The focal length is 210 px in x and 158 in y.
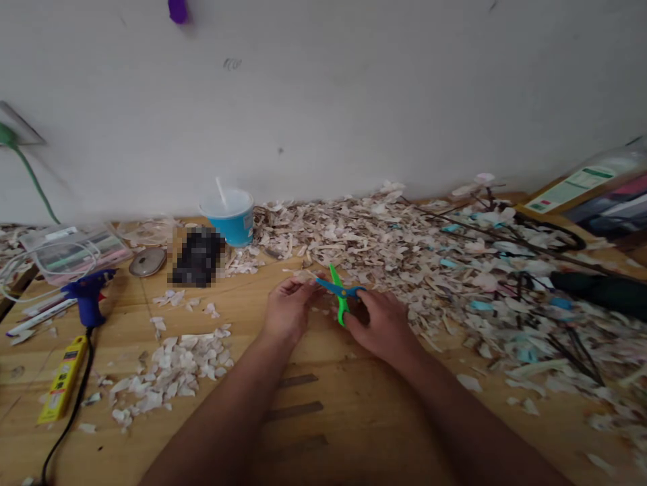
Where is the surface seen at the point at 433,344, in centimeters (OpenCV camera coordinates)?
(16.1, 20.7, 38.4)

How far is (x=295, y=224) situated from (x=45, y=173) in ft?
1.636

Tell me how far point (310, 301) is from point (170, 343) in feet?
0.810

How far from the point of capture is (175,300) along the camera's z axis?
0.337m

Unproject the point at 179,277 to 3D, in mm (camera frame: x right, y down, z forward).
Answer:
(-297, 96, 384)

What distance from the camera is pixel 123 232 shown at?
0.402m

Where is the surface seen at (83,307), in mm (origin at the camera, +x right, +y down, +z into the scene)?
(-386, 141, 262)

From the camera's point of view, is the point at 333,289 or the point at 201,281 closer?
the point at 333,289

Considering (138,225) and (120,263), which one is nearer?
(120,263)

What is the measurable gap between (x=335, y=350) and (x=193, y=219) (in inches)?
18.45

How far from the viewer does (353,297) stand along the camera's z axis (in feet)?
1.209

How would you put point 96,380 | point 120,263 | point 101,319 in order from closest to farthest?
point 96,380 → point 101,319 → point 120,263

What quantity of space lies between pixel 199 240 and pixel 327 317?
316 mm

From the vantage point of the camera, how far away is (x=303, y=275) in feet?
1.119

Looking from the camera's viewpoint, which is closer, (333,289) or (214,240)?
(333,289)

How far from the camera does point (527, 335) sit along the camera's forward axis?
1.312 feet

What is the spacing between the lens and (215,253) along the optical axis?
41.7cm

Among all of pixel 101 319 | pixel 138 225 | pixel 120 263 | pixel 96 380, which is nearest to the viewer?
pixel 96 380

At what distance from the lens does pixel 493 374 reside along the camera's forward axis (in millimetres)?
374

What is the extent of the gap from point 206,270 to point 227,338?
7.09 inches

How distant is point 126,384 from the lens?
0.807 ft

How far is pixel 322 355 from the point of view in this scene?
13.07 inches

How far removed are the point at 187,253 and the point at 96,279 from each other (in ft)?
0.525
